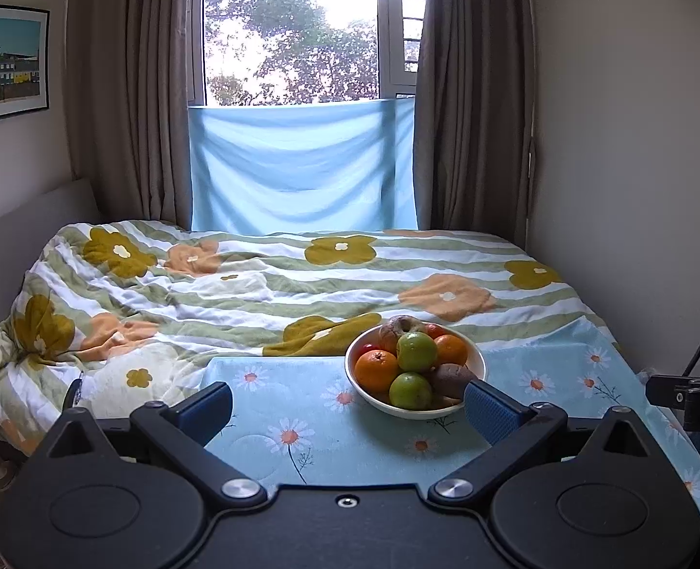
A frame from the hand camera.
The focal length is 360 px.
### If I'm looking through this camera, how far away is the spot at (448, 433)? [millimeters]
411 millimetres

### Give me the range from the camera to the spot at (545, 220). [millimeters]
1424 millimetres

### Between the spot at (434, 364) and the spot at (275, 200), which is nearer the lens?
The spot at (434, 364)

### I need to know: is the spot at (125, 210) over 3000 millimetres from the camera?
No

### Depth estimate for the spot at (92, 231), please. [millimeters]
1118 millimetres

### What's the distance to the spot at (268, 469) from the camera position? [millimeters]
367 millimetres

